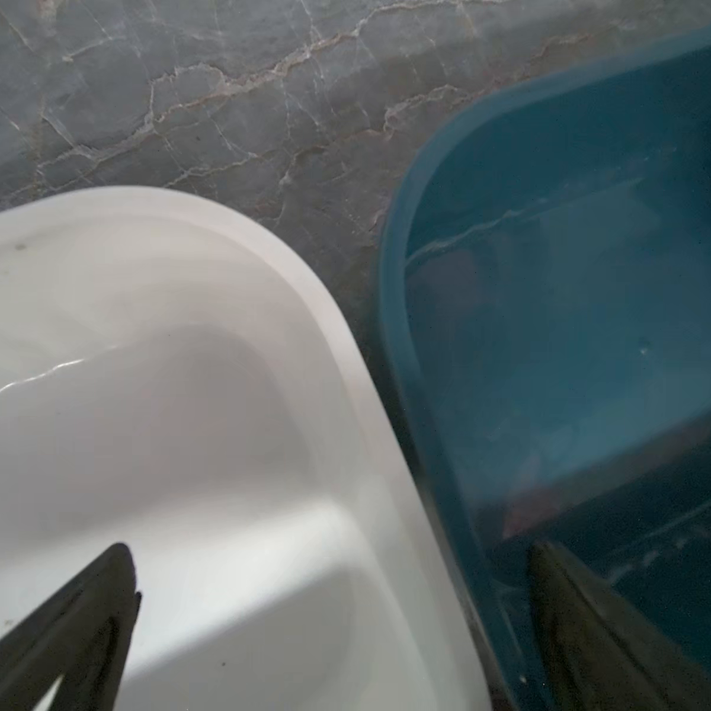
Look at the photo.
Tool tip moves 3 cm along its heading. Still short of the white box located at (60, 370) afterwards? yep
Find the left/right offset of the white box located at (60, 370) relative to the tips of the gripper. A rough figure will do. 9 cm left
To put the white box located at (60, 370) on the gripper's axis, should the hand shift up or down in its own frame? up
